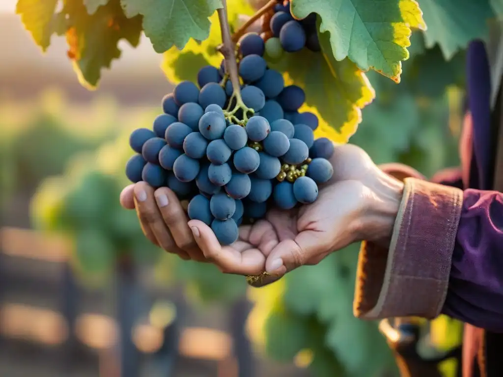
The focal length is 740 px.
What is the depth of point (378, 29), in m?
0.401
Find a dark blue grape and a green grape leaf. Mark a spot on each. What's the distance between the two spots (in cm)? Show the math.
Dark blue grape: pixel (292, 37), depth ~ 44.0 cm
Green grape leaf: pixel (329, 88), depth ~ 46.8 cm
Offset in the image plane ~ 3.7 cm
Depth offset = 46.8 - 44.0 = 2.8 cm
Total distance = sqrt(offset in the image plane**2 + depth offset**2) = sqrt(3.7**2 + 2.8**2) = 4.6 cm
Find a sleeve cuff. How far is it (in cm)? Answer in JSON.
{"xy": [411, 255], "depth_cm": 48.2}
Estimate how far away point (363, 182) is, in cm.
47.8
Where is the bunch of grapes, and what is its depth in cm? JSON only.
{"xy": [234, 145], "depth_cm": 41.5}
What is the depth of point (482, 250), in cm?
47.0
